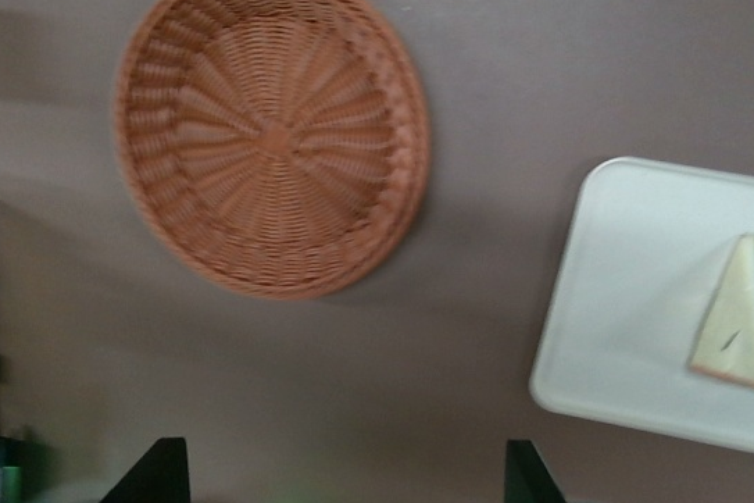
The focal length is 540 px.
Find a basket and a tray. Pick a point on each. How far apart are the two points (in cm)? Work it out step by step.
Basket: pixel (274, 129), depth ≈ 51.1 cm
Tray: pixel (608, 336), depth ≈ 53.9 cm
Offset in the image plane ≈ 38.5 cm
Depth offset = 53.9 - 51.1 = 2.8 cm
Distance = √(offset in the image plane² + depth offset²) = √(38.5² + 2.8²) = 38.6 cm
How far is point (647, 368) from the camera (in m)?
0.542
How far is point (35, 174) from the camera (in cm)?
58.1
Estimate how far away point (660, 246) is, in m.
0.503
